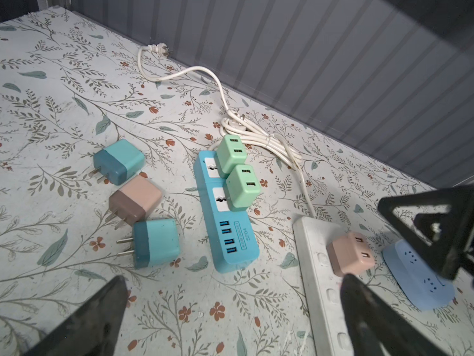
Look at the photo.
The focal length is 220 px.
If you counted objects on each side of the photo's vertical midline, which side's count, left or right, would include the brown-pink plug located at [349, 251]?
right
If a text caption were centered exactly between the pale blue rounded socket block located at [429, 291] and the blue power strip located at [231, 238], on which side of the caption would the pale blue rounded socket block located at [429, 291] be: left or right?
right
If every pixel's x is replaced by image width minus x, does the white power strip located at [317, 232] then sit to the left or right of the pale blue rounded socket block located at [429, 291]?
right
To pass between the brown-pink plug and the blue power strip located at [231, 238] without going around either, which side of the blue power strip located at [231, 238] should the fingers skim past, right or left?
right
Scanning the photo bottom row first and moving up, which gets encountered earlier, the pale blue rounded socket block located at [429, 291] or the white power strip located at [317, 232]?
the pale blue rounded socket block
